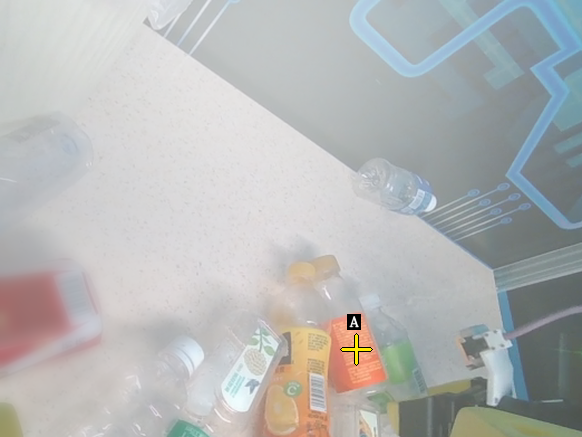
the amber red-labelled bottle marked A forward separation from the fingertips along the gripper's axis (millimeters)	300
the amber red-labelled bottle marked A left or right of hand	right
